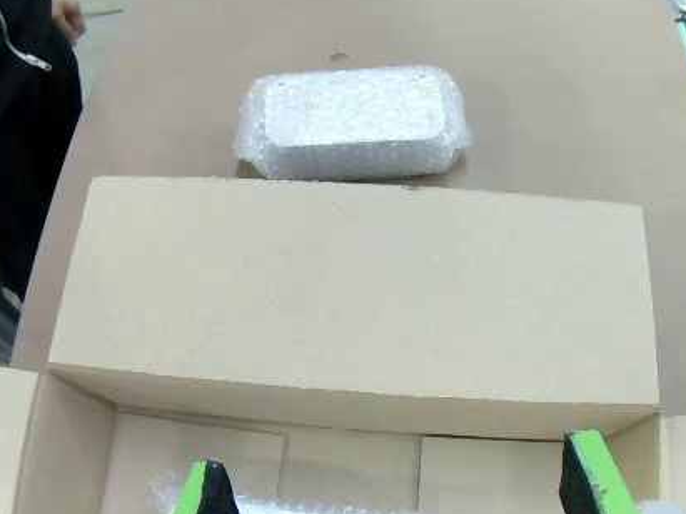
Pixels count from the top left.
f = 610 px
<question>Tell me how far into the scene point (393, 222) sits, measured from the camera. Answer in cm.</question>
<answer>33.5</answer>
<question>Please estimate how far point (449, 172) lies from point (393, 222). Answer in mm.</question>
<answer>162</answer>
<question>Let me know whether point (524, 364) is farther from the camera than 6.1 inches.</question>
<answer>yep</answer>
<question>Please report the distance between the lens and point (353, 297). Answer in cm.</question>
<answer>31.8</answer>
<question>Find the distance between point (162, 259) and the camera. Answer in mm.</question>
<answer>334</answer>
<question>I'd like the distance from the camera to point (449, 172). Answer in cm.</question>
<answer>47.8</answer>
